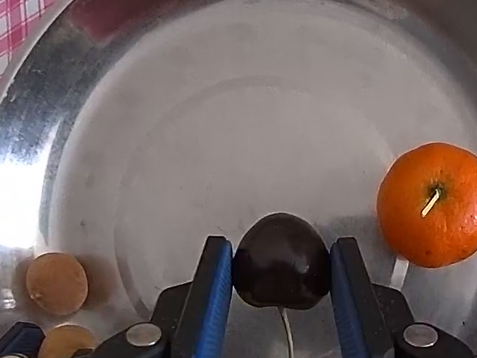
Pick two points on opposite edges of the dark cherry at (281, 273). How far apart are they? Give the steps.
True span ≈ 2.7 cm
Edge pixels: (281, 213), (281, 310)
Span in pixels = 310 - 213 = 97 px
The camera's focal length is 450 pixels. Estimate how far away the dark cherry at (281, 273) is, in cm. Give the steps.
Depth = focal length · true span / span in pixels = 450 · 2.7 / 97 = 12.5 cm
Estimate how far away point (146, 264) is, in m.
0.167
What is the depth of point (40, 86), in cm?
17.4
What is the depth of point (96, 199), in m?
0.179
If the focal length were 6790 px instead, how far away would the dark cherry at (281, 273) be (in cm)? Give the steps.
Depth = focal length · true span / span in pixels = 6790 · 2.7 / 97 = 189.0 cm
